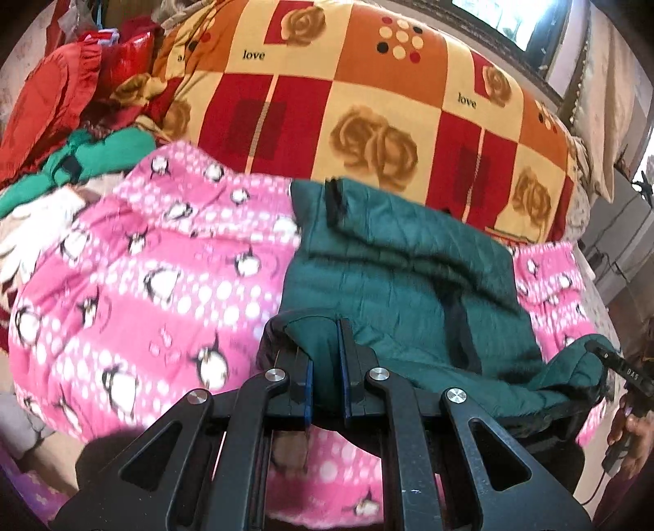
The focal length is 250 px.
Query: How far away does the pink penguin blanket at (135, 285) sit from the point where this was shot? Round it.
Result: 25 cm
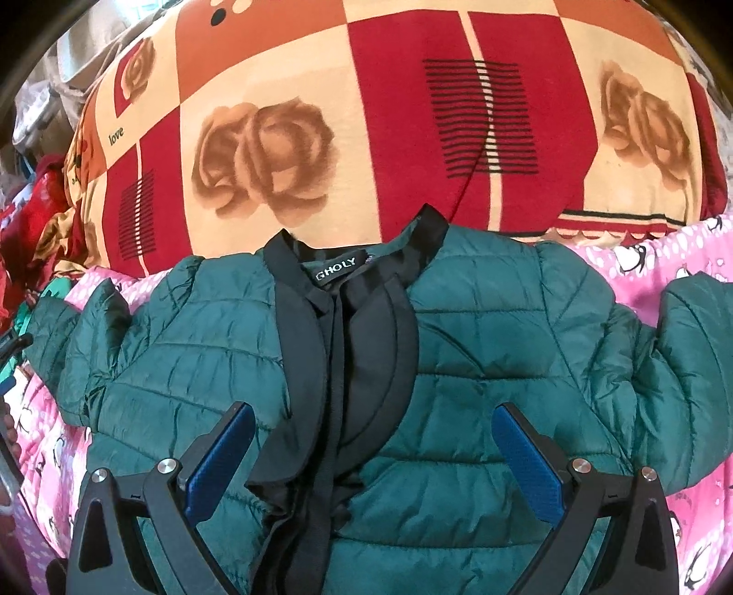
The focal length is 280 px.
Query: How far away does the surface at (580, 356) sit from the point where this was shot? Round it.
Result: 15 cm
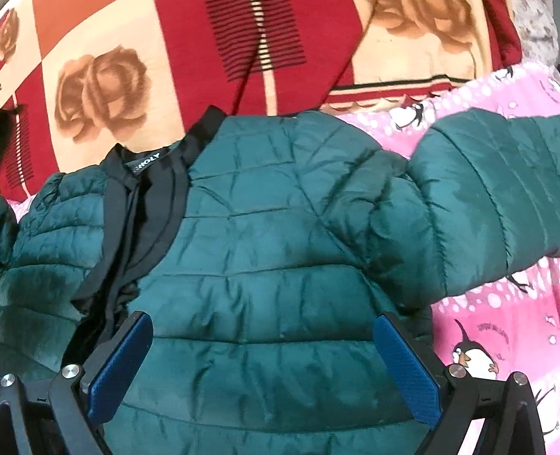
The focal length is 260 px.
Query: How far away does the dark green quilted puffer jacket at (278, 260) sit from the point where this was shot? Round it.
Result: 17 cm
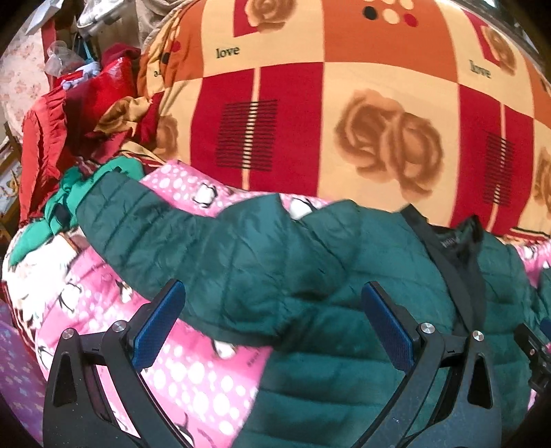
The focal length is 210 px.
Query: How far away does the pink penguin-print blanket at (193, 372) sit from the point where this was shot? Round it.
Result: 18 cm
